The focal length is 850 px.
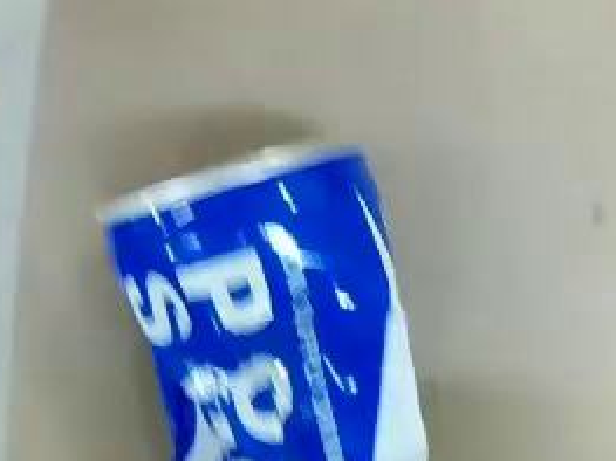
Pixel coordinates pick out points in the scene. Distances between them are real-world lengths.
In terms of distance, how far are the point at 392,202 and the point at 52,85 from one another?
0.08 metres

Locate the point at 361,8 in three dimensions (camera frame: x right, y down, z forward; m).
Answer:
(0.012, -0.050, 0.187)

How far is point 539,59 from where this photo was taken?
0.19 metres

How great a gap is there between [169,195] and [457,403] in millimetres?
92

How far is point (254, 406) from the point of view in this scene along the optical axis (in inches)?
5.63

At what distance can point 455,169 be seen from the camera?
0.19 m

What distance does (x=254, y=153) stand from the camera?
0.19 metres

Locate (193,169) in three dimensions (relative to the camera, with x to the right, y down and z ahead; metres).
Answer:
(-0.025, -0.014, 0.188)

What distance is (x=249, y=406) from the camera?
14.3 centimetres

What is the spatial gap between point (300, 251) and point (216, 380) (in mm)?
27

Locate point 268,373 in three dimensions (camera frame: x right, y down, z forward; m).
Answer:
(-0.007, 0.024, 0.142)

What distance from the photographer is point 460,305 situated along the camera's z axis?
0.632ft

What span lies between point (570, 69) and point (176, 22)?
0.09 m

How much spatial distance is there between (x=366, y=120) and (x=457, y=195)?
0.087ft

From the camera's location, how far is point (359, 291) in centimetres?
14.2

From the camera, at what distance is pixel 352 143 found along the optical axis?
0.19 metres

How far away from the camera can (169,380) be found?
5.80 inches

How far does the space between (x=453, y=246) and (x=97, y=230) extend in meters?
0.08
